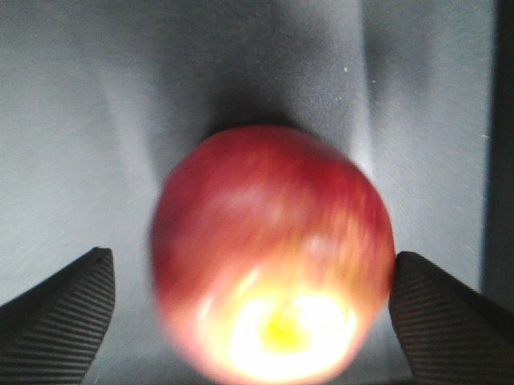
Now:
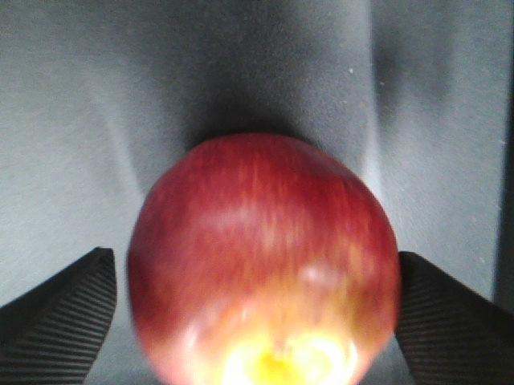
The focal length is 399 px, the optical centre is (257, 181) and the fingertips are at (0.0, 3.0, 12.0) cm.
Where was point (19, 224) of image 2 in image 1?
[35, 212]
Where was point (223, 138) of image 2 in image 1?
[231, 130]
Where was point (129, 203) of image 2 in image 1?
[141, 192]
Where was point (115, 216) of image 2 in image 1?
[127, 205]
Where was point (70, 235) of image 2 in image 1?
[84, 222]
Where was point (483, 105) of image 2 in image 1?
[467, 102]
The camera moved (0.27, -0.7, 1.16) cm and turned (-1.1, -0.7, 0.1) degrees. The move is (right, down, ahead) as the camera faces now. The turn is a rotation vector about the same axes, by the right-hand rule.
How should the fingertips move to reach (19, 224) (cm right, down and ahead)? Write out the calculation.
Match in image 1: (35, 212)
Lens distortion: small
With the camera's turn undone = (35, 212) rotated by (1.1, 0.7, -0.1) degrees = (42, 205)
Shift in x = 42 - 19 = 23 px
Pixels from centre = 42 - 257 = -215 px
Depth = (focal length · move right - pixels from centre · move ahead) / shift = (399 · 0.27 - (-215) · 1.16) / 23 = (107.73 - (-249.4)) / 23 = 357.13 / 23 = 15.5 cm
Right of the camera = (x - centre x) · depth / focal length = (19 - 257) · 15.5 / 399 = -9.2 cm
Down from the camera = (y - centre y) · depth / focal length = (224 - 181) · 15.5 / 399 = 1.7 cm
Offset = (right, down, depth) - fingertips = (-9.2, 1.7, 15.5) - (0.0, 3.0, 12.0) = (-9.2, -1.3, 3.5) cm
Between the fingers? no
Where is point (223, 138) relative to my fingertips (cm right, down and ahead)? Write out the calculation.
Match in image 1: (231, 130)
Lens distortion: small
With the camera's turn undone = (231, 130) rotated by (1.1, 0.7, -0.1) degrees = (236, 122)
Shift in y = 122 - 138 = -16 px
Pixels from centre = 122 - 181 = -59 px
Depth = (focal length · move down - pixels from centre · move ahead) / shift = (399 · (-0.7) - (-59) · 1.16) / (-16) = (-279.3 - (-68.44)) / (-16) = -210.86 / (-16) = 13.2 cm
Right of the camera = (x - centre x) · depth / focal length = (223 - 257) · 13.2 / 399 = -1.1 cm
Down from the camera = (y - centre y) · depth / focal length = (138 - 181) · 13.2 / 399 = -1.4 cm
Offset = (right, down, depth) - fingertips = (-1.1, -1.4, 13.2) - (0.0, 3.0, 12.0) = (-1.1, -4.4, 1.2) cm
Between the fingers? no
